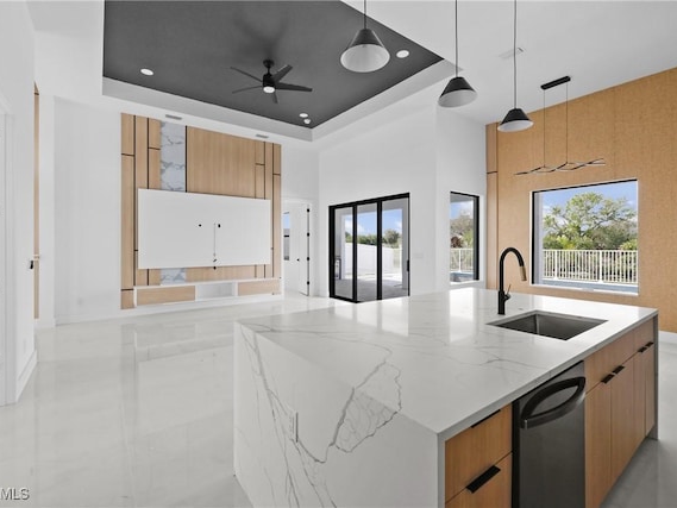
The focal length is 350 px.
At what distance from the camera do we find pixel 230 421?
242 cm

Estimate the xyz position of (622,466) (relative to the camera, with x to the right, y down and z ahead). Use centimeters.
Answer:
(142, 106, 179)

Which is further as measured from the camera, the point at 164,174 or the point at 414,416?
the point at 164,174

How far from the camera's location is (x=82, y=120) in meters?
5.50

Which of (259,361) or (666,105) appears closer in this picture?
(259,361)

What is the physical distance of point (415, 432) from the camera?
814 mm

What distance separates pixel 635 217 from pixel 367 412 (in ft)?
19.8

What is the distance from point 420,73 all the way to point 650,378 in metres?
4.57

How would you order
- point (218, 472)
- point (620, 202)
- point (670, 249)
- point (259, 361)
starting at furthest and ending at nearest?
1. point (620, 202)
2. point (670, 249)
3. point (218, 472)
4. point (259, 361)

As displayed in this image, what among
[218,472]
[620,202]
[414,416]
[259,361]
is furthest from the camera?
[620,202]

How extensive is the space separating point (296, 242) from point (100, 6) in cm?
606

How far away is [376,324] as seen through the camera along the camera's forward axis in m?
1.74

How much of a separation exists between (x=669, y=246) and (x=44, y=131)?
349 inches

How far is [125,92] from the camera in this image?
5312 millimetres

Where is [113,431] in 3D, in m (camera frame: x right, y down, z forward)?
(-1.49, 1.17, 2.25)

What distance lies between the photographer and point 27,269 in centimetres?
324

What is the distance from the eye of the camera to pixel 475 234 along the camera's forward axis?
6570mm

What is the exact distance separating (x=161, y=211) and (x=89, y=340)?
2613 mm

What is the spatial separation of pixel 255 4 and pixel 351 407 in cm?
406

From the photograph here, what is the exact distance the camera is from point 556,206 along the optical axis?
6146 millimetres

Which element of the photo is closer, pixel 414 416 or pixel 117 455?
pixel 414 416

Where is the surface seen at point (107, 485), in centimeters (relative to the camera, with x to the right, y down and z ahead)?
(-118, 119, 175)

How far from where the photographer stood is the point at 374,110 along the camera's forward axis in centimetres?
596
